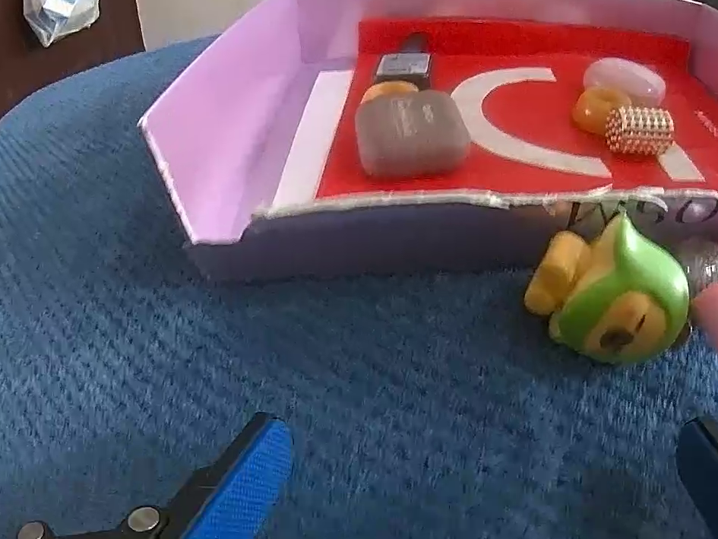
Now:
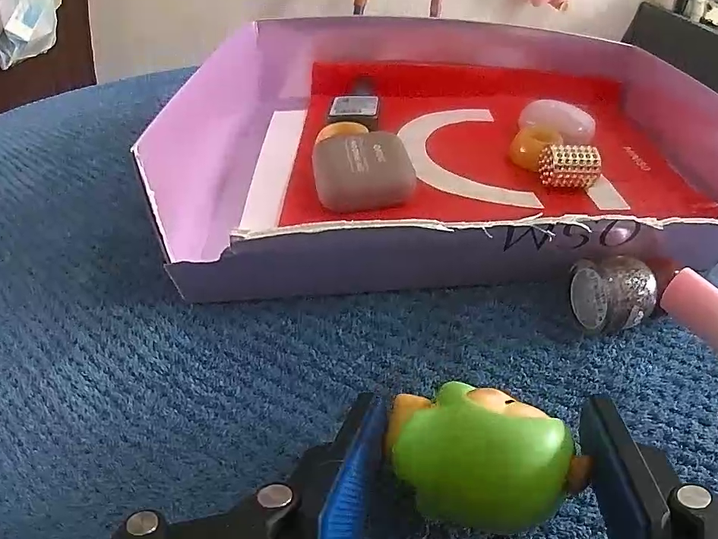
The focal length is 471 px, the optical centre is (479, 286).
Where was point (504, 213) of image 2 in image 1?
[569, 182]
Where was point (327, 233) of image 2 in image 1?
[360, 210]
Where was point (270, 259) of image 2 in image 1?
[299, 238]
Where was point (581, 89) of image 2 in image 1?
[649, 48]
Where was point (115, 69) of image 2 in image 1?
[162, 36]
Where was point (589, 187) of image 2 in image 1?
[661, 154]
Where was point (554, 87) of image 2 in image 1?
[620, 45]
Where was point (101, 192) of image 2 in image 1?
[133, 164]
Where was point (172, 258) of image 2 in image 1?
[194, 238]
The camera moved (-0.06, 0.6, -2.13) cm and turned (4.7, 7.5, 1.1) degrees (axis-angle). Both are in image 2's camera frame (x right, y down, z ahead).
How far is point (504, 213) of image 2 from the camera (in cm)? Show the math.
In image 1: (569, 182)
Lens distortion: small
Corrected for the turn = (569, 182) rotated by (-4.7, -7.5, -1.1) degrees = (504, 222)
Disparity in y = 222 - 213 = 9 px, too small to triangulate
Depth: about 23.5 cm
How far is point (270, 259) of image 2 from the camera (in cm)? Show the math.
In image 1: (299, 238)
Lens distortion: too large to triangulate
Depth: about 14.6 cm
